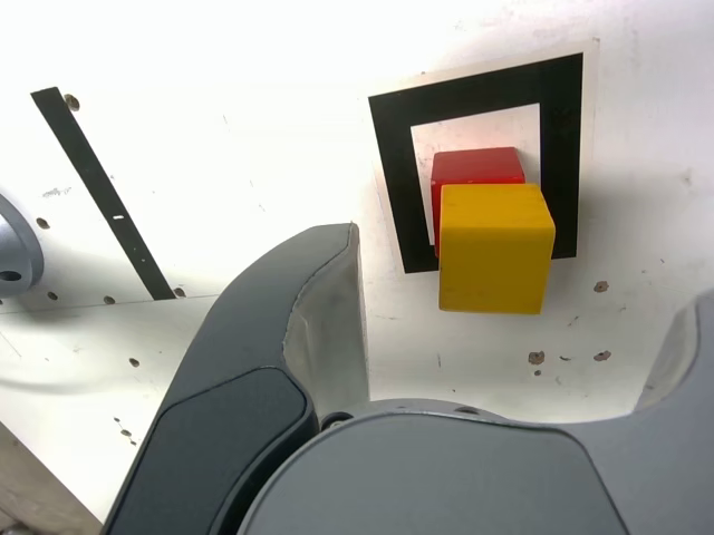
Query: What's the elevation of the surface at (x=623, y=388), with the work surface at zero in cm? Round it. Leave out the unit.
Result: 0
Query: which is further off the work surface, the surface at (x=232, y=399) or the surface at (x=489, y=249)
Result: surface at (x=232, y=399)
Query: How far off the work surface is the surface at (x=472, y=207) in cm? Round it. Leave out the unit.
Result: 6
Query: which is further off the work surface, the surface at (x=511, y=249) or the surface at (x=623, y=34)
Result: surface at (x=511, y=249)
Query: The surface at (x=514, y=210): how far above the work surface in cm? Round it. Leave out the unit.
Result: 7
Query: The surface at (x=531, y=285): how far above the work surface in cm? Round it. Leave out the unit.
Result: 8
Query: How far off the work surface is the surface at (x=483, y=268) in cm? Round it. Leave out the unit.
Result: 8
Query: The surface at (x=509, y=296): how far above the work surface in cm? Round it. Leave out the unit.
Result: 8
